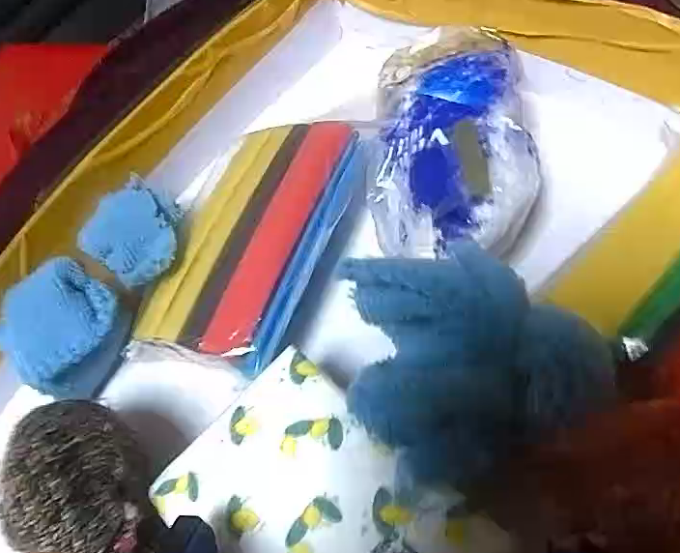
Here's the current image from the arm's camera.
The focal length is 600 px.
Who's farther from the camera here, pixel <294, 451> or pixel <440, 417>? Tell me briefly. Pixel <294, 451>.
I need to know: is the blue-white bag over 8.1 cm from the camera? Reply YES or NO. YES
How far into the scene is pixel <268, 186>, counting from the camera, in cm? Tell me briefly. It's roughly 17.5 cm from the lens.
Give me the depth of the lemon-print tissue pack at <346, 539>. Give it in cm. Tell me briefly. I'd estimate 11.0 cm.
